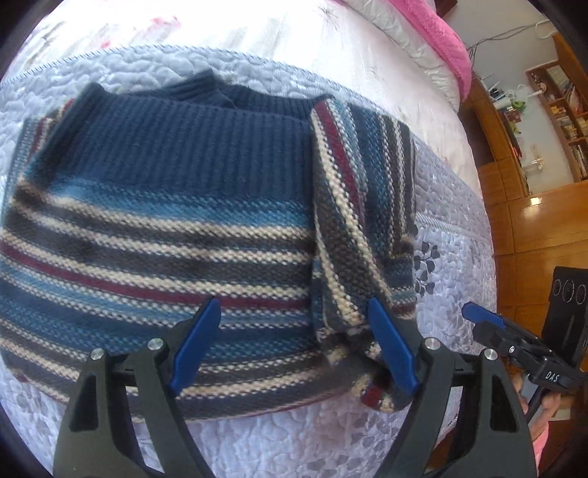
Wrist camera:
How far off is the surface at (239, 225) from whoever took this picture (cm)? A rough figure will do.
14 cm
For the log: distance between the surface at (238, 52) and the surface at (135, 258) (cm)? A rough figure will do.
21 cm
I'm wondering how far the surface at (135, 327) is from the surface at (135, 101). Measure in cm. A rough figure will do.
16 cm
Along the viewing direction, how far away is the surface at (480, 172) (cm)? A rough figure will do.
119 cm
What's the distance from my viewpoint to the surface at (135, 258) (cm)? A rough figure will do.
11 cm
